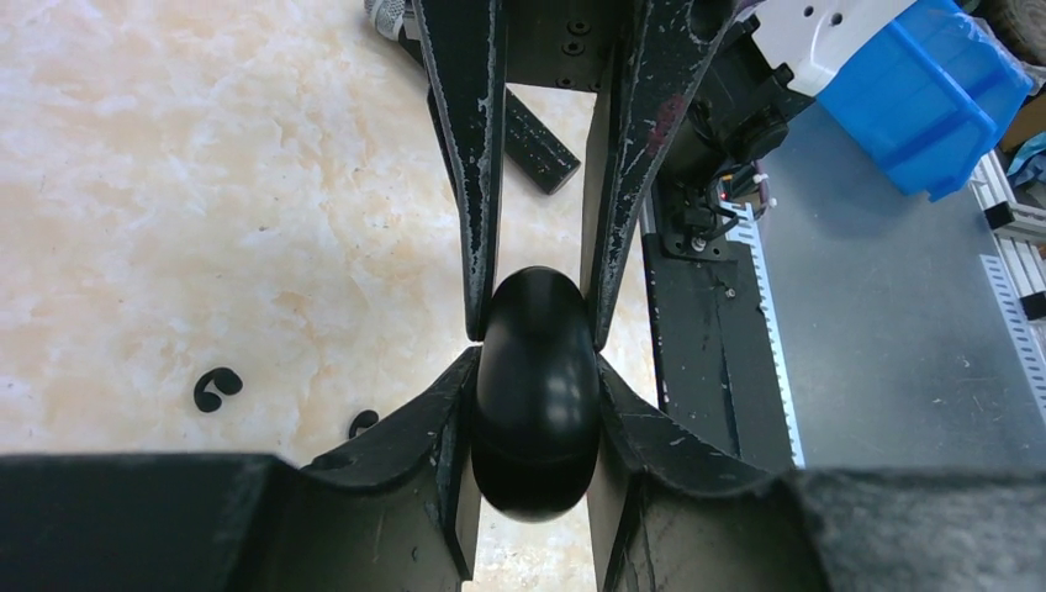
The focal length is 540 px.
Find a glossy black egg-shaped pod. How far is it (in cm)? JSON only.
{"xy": [533, 407], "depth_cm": 10.1}
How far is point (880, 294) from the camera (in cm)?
55.6
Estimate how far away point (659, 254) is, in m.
0.478
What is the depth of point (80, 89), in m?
0.362
